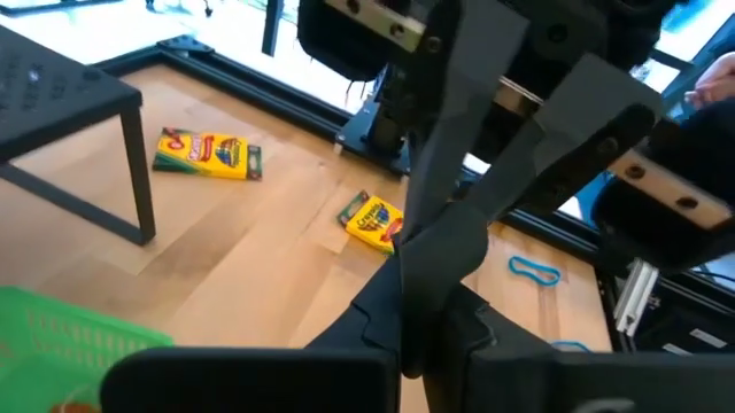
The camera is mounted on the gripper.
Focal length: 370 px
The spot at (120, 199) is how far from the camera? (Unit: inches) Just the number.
14.3
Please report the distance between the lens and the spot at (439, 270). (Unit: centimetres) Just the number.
8.8
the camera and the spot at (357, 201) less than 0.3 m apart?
no
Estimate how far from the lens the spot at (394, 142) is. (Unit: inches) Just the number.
20.7
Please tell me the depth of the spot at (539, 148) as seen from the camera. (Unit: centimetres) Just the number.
10.6
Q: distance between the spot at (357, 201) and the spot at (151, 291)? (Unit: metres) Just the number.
0.244
